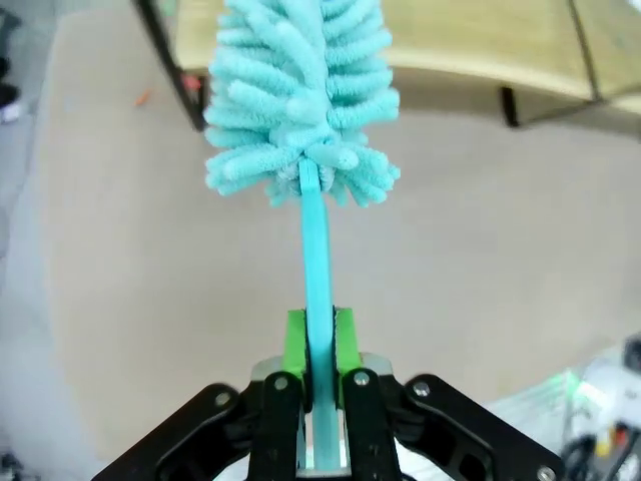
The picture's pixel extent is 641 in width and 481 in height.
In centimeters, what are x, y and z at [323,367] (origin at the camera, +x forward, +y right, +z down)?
(12.8, 0.1, 4.4)

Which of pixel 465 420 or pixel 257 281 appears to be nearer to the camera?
pixel 465 420

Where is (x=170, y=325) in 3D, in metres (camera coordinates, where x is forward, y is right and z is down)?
(0.379, -0.169, 0.089)

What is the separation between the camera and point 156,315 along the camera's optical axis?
376mm

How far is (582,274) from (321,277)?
1.837ft

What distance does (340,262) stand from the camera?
0.411 meters

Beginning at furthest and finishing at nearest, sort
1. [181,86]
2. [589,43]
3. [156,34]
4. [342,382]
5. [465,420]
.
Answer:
[589,43]
[181,86]
[156,34]
[342,382]
[465,420]

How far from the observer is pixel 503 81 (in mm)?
268

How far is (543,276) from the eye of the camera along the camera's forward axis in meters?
0.470

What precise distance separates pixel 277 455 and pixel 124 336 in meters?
0.366

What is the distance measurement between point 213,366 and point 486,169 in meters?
0.420

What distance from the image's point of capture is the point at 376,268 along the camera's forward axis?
1.376 ft

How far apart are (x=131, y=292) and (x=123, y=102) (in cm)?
21.8

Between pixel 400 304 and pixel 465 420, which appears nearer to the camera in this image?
pixel 465 420

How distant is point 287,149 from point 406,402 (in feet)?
0.322

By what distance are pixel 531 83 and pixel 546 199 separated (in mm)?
252

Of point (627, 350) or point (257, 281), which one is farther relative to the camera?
point (627, 350)

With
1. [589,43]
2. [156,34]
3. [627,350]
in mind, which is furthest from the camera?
[627,350]

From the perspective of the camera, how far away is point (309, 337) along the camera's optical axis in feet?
0.427

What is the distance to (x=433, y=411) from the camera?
0.303 feet

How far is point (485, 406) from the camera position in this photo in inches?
18.34

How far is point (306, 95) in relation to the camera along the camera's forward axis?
131mm

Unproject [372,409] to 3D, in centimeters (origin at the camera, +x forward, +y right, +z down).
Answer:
(9.4, 1.4, 4.5)
